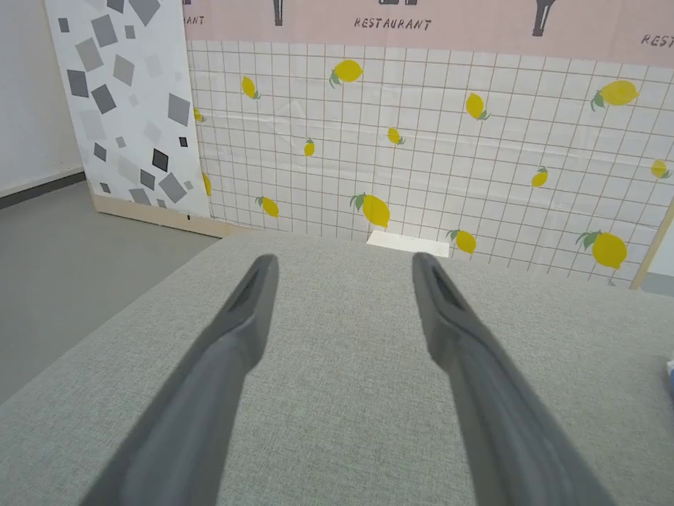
1. At which pixel can you see the lemon-print panel, and how far away, in cm?
x=445, y=140, 85.8 cm
